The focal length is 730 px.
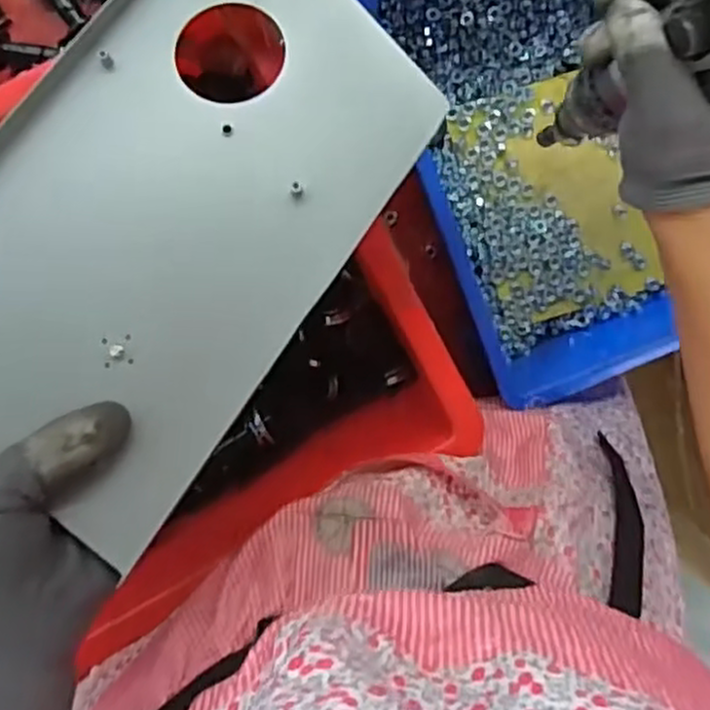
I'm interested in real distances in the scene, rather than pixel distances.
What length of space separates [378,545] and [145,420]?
5.21 inches

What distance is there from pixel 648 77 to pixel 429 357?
0.616 feet

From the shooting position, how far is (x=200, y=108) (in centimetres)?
33.3

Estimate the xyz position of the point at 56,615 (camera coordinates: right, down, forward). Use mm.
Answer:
(-115, 94, 313)

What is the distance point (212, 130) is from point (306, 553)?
0.689 ft

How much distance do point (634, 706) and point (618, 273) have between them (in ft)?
1.172

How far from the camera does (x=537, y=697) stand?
22.6 cm

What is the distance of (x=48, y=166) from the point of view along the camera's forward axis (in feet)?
1.089

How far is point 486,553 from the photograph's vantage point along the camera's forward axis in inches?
15.24

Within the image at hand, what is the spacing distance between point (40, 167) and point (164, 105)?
0.064 meters

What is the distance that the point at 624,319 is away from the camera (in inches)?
21.00

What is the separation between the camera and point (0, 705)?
0.999ft

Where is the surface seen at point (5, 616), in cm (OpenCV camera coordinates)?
(-12.9, 9.0, 29.9)

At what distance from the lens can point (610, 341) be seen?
0.527m

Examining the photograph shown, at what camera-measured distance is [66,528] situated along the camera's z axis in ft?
1.067

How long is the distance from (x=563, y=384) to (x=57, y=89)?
1.132ft

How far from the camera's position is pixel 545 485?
41.7 cm

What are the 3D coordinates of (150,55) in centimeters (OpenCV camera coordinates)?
(-10.0, -14.6, 33.1)
